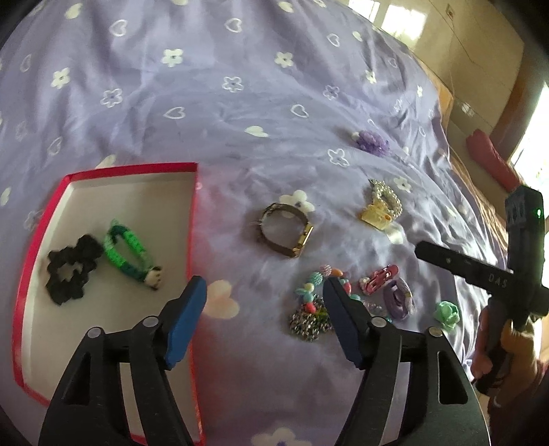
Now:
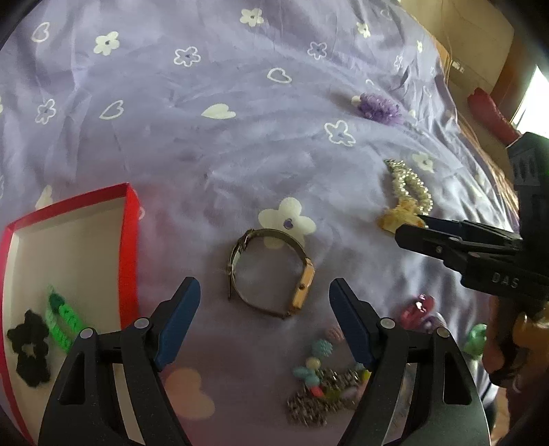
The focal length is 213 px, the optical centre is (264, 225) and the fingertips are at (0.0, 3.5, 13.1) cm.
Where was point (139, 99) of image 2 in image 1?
[196, 109]
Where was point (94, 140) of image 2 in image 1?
[160, 130]
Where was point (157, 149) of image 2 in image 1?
[212, 147]
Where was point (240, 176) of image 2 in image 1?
[269, 173]
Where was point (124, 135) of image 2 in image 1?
[186, 132]
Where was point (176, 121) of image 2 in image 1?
[226, 132]
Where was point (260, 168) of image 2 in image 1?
[283, 171]
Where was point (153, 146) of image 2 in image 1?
[209, 145]
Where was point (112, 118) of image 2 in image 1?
[175, 118]
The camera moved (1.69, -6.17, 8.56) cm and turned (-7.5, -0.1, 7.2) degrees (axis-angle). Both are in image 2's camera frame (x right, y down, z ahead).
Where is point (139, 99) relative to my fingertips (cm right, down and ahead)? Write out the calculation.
In image 1: (196, 109)
Lens distortion: too large to triangulate
Depth by eye ≈ 20.0 cm
Right of the camera ≈ -16.1 cm
Down from the camera ≈ -16.1 cm
Offset = (right, down, depth) − fingertips = (-16.1, -16.1, 20.0) − (0.0, 3.5, 13.1) = (-16.1, -19.6, 6.9) cm
Between the fingers? no
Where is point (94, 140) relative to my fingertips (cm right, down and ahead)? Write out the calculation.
In image 1: (160, 130)
Lens distortion: too large to triangulate
Depth by eye ≈ 17.5 cm
Right of the camera ≈ -20.2 cm
Down from the camera ≈ -10.2 cm
Offset = (right, down, depth) − fingertips = (-20.2, -10.2, 17.5) − (0.0, 3.5, 13.1) = (-20.2, -13.7, 4.4) cm
Between the fingers? no
